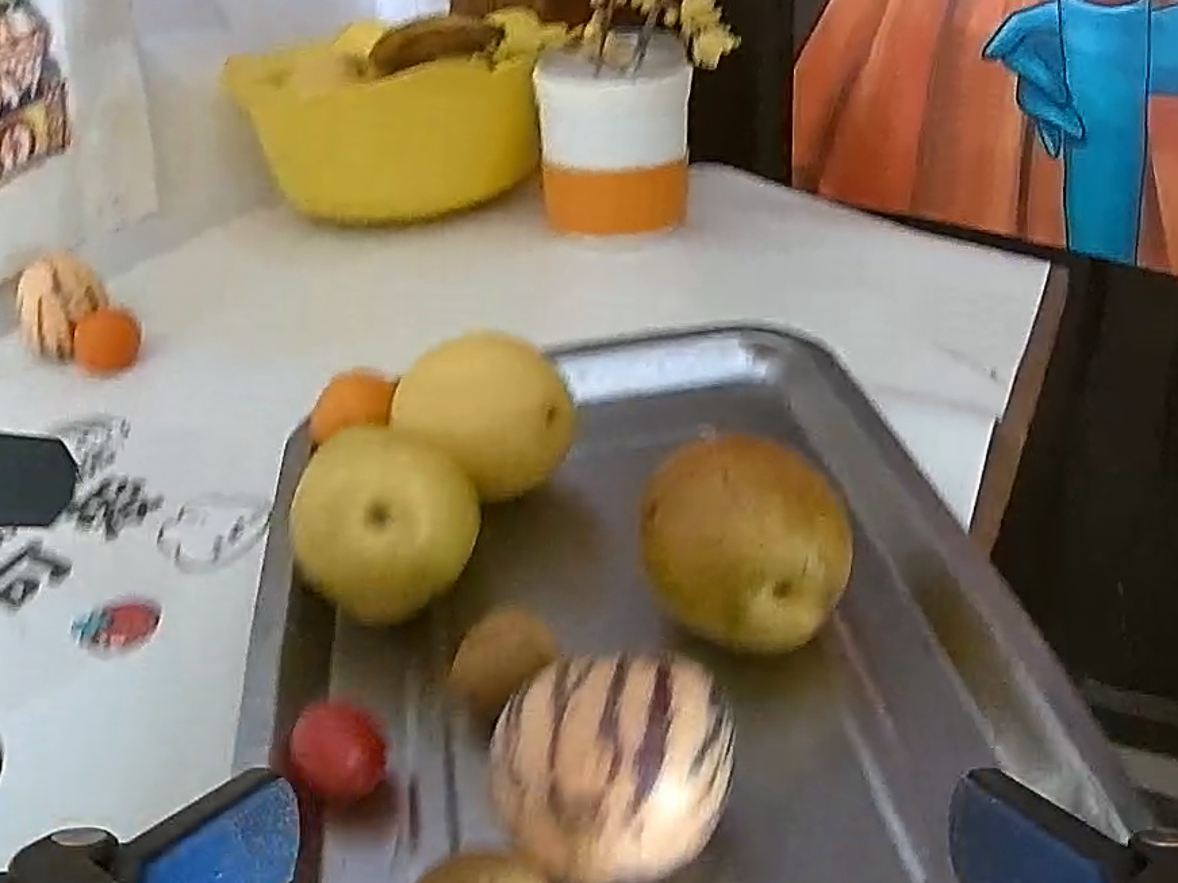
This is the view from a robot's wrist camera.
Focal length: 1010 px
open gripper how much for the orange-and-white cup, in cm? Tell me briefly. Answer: Just about 7.6 centimetres.
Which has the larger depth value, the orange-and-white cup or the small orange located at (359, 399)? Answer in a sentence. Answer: My answer is the orange-and-white cup.
